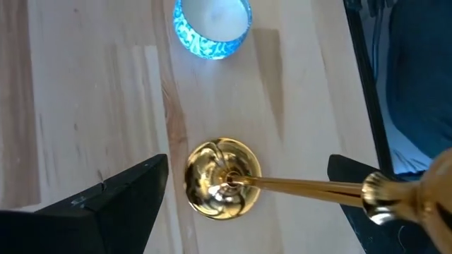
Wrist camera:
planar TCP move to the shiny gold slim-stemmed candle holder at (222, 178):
Left: 1.4 cm, then down: 4.3 cm
